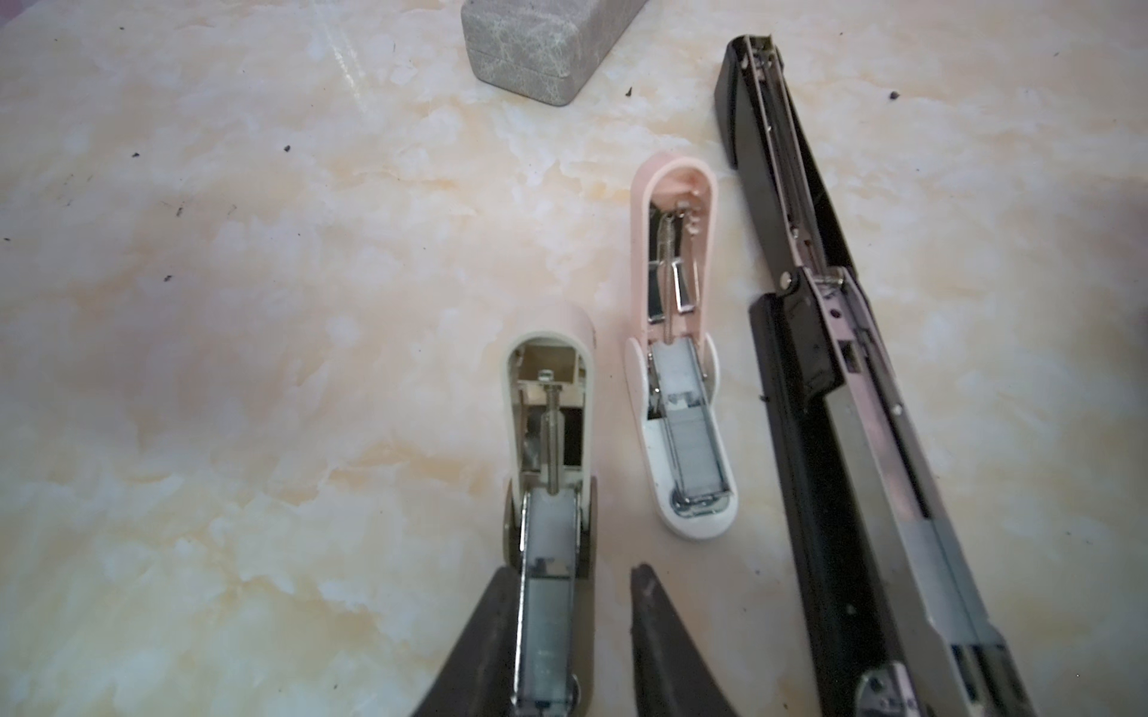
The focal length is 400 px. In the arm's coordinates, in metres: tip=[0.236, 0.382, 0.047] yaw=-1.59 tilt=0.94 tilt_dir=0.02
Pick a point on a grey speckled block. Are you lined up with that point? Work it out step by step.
Grey speckled block: pixel (540, 46)
Going straight down, the gripper lands at: (569, 587)
Gap right in the image ~ -0.013 m
Gap up in the image ~ 0.225 m
Image right, in the arm's axes = (cos(yaw), sin(yaw)) = (cos(-1.59), sin(-1.59)) = (-0.019, -1.000)
Image up, in the arm's axes = (-sin(yaw), cos(yaw)) = (1.000, -0.019)
Move = gap right * image right + gap up * image up = -0.013 * (-0.019, -1.000) + 0.225 * (1.000, -0.019) = (0.225, 0.009) m
Goal = tip + move = (0.236, 0.382) + (0.225, 0.009) = (0.461, 0.391) m
Length of the move = sqrt(0.225**2 + 0.009**2) = 0.225 m
Lined up (within 0.02 m)? 0.225 >= 0.02, so no
